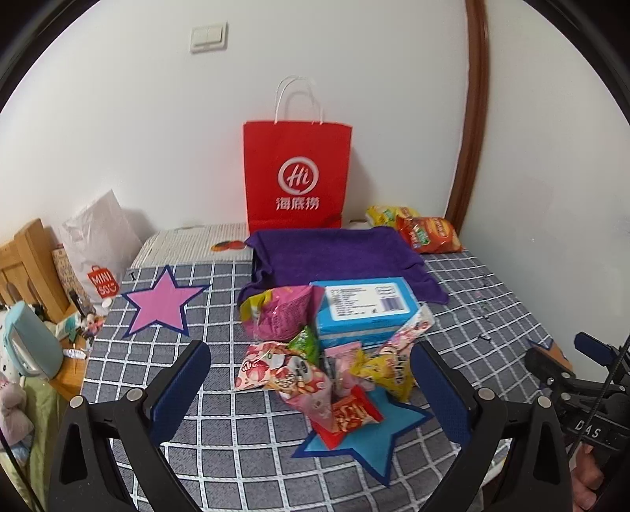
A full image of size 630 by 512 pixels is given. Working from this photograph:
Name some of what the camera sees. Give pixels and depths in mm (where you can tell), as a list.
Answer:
- white shopping bag [99, 244]
- blue box [366, 311]: 319 mm

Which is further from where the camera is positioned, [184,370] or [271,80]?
[271,80]

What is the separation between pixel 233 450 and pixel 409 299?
314mm

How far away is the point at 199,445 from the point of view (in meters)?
0.20

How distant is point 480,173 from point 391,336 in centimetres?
68.6

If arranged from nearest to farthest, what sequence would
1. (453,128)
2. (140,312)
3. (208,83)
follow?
(140,312) < (208,83) < (453,128)

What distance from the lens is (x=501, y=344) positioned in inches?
12.92

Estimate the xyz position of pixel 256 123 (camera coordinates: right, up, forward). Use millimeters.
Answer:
(-105, 291, 397)

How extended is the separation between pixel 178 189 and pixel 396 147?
2.016ft

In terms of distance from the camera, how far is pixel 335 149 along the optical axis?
1.507 feet

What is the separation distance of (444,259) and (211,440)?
60.8 cm

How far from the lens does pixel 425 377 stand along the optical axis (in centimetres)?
8.8

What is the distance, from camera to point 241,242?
55.1cm

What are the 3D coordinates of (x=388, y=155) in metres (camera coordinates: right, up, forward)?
(0.225, 0.340, 0.614)

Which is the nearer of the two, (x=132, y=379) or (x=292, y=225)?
(x=132, y=379)

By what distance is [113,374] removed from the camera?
24.2 centimetres

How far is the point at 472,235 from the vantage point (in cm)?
71.0

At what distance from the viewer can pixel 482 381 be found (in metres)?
0.27
